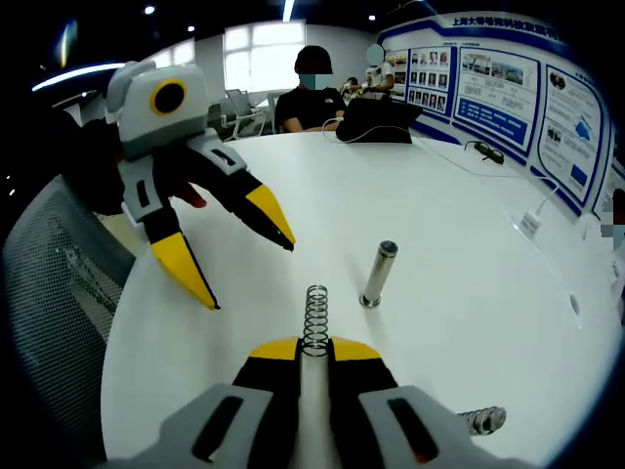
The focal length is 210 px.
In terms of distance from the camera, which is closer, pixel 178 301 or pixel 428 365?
pixel 428 365

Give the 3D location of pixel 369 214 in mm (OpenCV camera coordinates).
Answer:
(63, -32, 236)

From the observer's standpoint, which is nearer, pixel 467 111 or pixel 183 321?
pixel 183 321

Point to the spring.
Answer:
(314,318)

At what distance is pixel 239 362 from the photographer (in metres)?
0.11

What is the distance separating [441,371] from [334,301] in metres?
0.10

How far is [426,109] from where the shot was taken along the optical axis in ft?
7.55

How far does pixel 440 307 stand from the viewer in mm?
142

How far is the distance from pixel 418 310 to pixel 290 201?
191 millimetres

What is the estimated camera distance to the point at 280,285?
0.16m

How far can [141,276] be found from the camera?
0.16 m

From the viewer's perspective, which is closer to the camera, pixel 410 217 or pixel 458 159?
pixel 410 217

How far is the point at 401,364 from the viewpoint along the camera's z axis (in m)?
0.11

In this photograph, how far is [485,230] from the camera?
0.721ft

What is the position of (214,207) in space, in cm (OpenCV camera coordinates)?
(-13.5, -4.5, 24.9)

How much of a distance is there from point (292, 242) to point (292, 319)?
56mm

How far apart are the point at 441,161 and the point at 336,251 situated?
0.43 meters

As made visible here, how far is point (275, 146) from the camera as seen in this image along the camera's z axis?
0.45m
